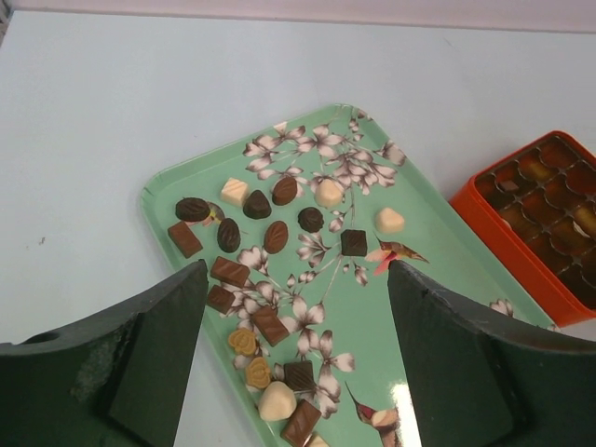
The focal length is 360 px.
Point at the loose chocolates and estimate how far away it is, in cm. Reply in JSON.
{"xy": [277, 237], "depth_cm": 38.3}
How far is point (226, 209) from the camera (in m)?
0.402
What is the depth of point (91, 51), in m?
0.500
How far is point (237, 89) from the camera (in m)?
0.499
